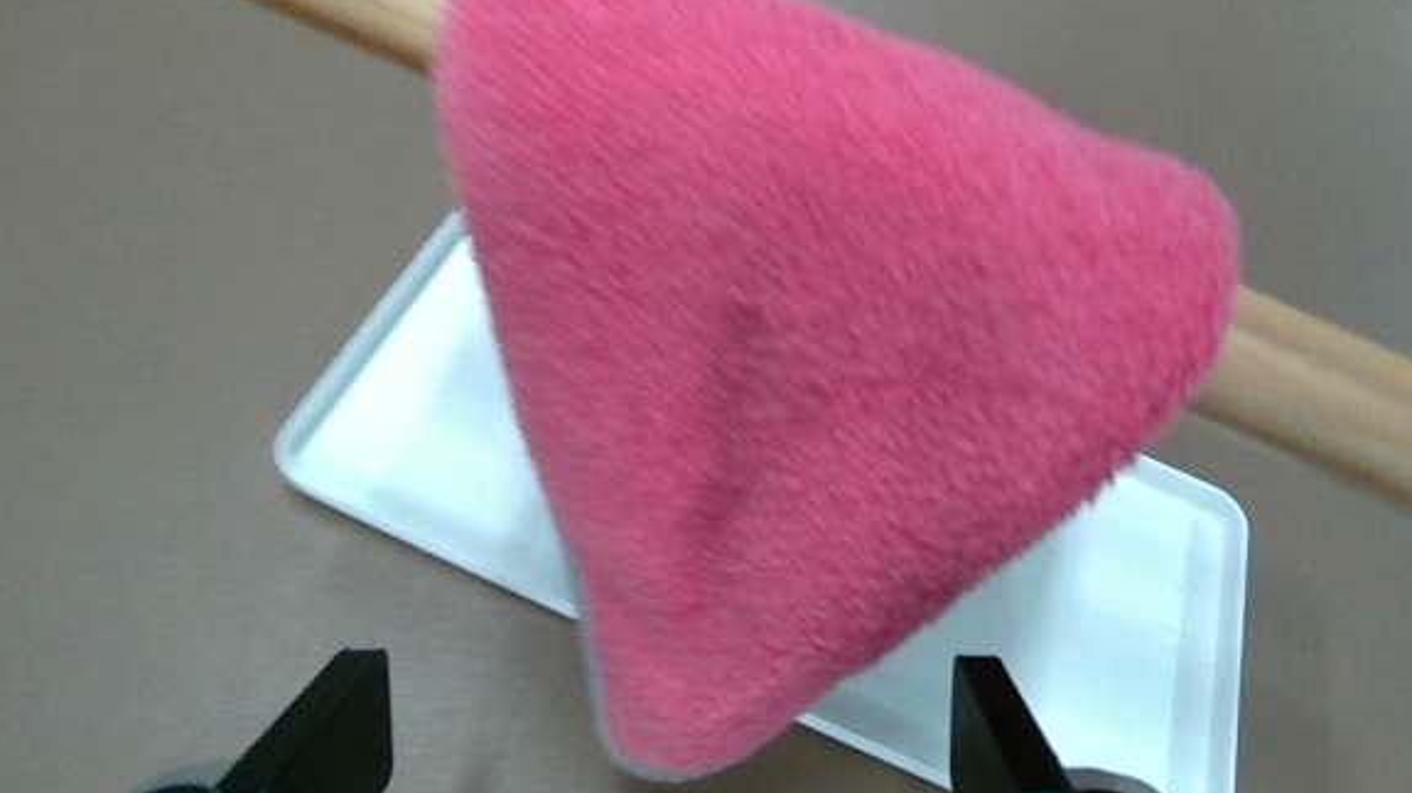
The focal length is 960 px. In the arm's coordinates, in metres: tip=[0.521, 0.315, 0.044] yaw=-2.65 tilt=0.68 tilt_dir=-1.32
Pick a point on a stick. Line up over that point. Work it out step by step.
Stick: at (1319, 391)
Spot straight below the gripper: (674, 674)
Error right in the image ≈ 0.076 m
Error up in the image ≈ 0.021 m
Image right, in the arm's axes = (cos(yaw), sin(yaw)) = (cos(-2.65), sin(-2.65)) = (-0.882, -0.472)
Image up, in the arm's axes = (-sin(yaw), cos(yaw)) = (0.472, -0.882)
Move = error right × image right + error up × image up = 0.076 × (-0.882, -0.472) + 0.021 × (0.472, -0.882) = (-0.057, -0.054) m
Goal = tip + move = (0.521, 0.315) + (-0.057, -0.054) = (0.464, 0.261) m
Distance to move = √((-0.057)² + (-0.054)²) = 0.079 m
Lined up already (within 0.02 m)? 0.079 ≥ 0.02, so no
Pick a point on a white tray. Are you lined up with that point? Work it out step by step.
White tray: at (1111, 622)
Spot straight below the gripper: (674, 674)
Error right in the image ≈ 0.120 m
Error up in the image ≈ 0.027 m
Image right, in the arm's axes = (cos(yaw), sin(yaw)) = (cos(-2.65), sin(-2.65)) = (-0.882, -0.472)
Image up, in the arm's axes = (-sin(yaw), cos(yaw)) = (0.472, -0.882)
Move = error right × image right + error up × image up = 0.120 × (-0.882, -0.472) + 0.027 × (0.472, -0.882) = (-0.093, -0.080) m
Goal = tip + move = (0.521, 0.315) + (-0.093, -0.080) = (0.428, 0.235) m
Distance to move = √((-0.093)² + (-0.080)²) = 0.123 m
Lined up (within 0.02 m)? 0.123 ≥ 0.02, so no
